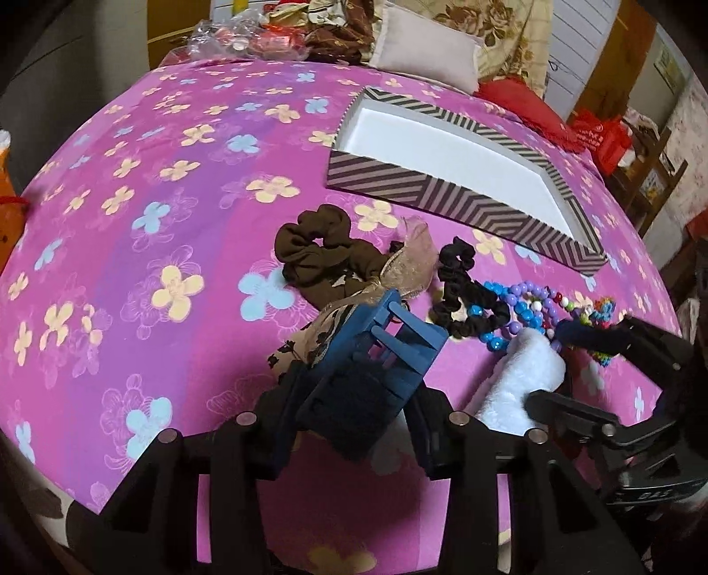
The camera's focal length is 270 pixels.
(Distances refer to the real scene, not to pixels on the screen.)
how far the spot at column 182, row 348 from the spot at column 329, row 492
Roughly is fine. 11 cm.
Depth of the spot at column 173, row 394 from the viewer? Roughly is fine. 12 cm.
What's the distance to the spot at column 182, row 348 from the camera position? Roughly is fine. 13 cm.
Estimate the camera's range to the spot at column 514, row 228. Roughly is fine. 22 cm.
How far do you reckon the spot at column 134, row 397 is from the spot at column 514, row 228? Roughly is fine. 32 cm.
